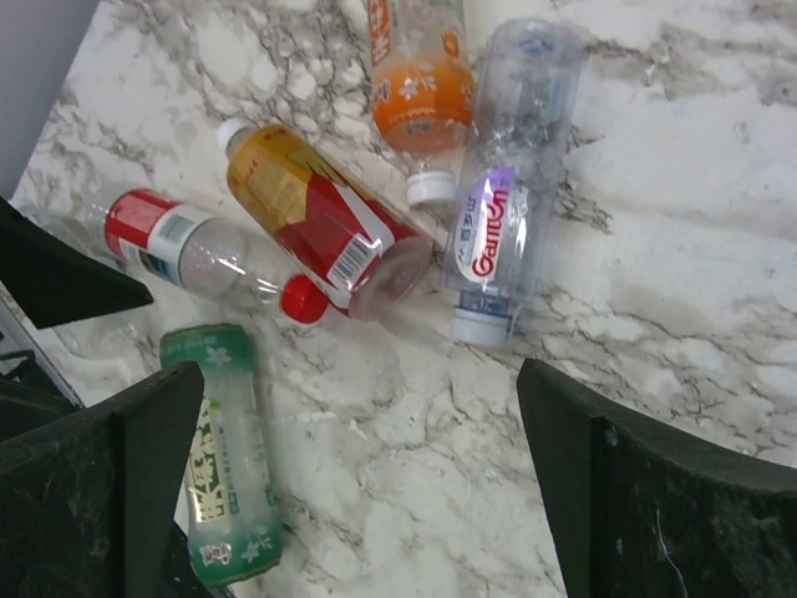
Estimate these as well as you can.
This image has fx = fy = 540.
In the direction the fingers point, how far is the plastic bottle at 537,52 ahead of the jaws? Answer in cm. 21.5 cm forward.
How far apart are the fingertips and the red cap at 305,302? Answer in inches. 8.3 in.
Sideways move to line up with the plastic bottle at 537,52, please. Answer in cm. Roughly 9.6 cm to the right for the plastic bottle at 537,52.
